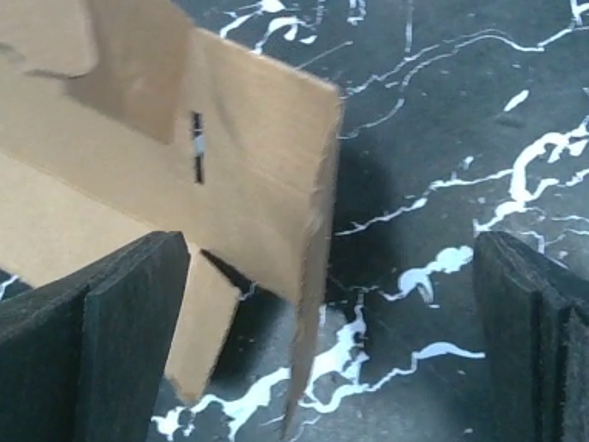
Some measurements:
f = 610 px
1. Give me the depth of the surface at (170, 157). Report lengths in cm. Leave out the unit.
21.9
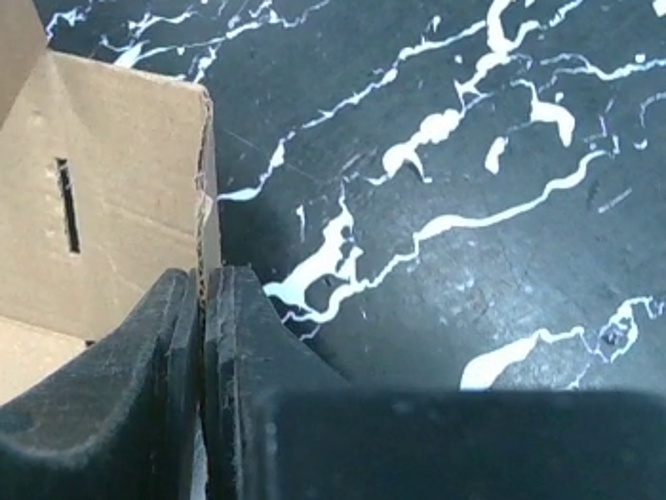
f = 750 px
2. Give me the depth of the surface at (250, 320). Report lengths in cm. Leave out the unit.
11.1
